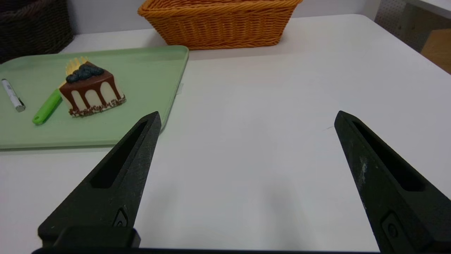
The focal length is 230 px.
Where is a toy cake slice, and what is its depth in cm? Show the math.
Pixel: (91, 92)
Edges: (62, 98), (112, 74)
Size in pixels = √((112 - 62)² + (98 - 74)²) = 55 px
True size ≈ 6.8 cm
Depth = focal length × true size / size in pixels = 230 × 6.8 / 55 = 28.4 cm
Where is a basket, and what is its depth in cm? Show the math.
Pixel: (198, 24)
Edges: (152, 24), (285, 24)
Size in pixels = 285 - 152 = 133 px
True size ≈ 23.8 cm
Depth = focal length × true size / size in pixels = 230 × 23.8 / 133 = 41.2 cm
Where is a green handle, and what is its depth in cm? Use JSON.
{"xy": [52, 101], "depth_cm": 32.6}
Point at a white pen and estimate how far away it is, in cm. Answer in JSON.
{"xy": [18, 103], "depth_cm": 33.3}
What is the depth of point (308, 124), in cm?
26.8
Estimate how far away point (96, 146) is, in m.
0.268
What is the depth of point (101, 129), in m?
0.288
